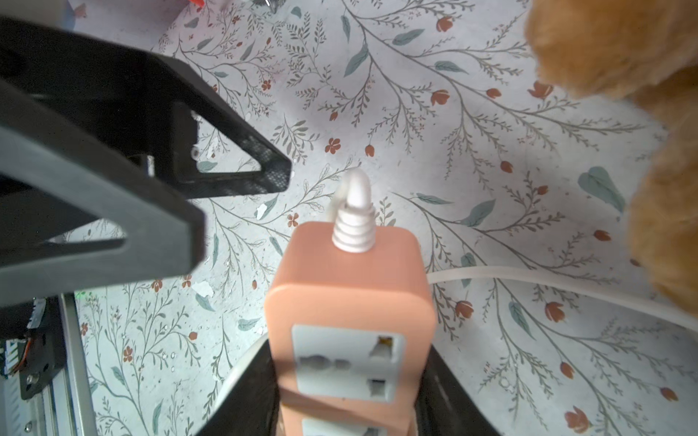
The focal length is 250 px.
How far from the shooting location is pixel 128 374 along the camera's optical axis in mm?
271

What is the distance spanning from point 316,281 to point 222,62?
0.387 m

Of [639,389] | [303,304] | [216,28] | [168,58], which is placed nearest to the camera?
[303,304]

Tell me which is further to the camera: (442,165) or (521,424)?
(442,165)

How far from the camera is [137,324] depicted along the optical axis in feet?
0.929

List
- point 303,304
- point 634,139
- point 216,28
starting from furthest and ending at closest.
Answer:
point 216,28 → point 634,139 → point 303,304

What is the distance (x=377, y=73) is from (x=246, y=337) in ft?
0.898

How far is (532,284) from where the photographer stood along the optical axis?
17.0cm

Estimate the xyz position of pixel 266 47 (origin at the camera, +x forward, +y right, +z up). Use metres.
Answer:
(0.315, -0.108, 0.207)

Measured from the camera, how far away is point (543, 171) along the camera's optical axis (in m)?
0.182

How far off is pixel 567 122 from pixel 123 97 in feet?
0.887

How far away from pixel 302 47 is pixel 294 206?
0.613ft

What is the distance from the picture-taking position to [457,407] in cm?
6.4

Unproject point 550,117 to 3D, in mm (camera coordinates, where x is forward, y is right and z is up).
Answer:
(189, 154, 72)

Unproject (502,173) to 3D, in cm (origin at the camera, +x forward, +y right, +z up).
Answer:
(19.1, 11.8, 3.2)

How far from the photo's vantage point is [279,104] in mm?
285

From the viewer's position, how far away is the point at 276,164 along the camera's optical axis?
12.5 centimetres

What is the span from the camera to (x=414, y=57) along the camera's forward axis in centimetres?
23.9

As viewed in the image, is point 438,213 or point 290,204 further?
point 290,204

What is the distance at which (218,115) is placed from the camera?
0.116 meters

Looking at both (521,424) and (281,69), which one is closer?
(521,424)

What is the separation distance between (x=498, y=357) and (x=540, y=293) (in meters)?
0.049
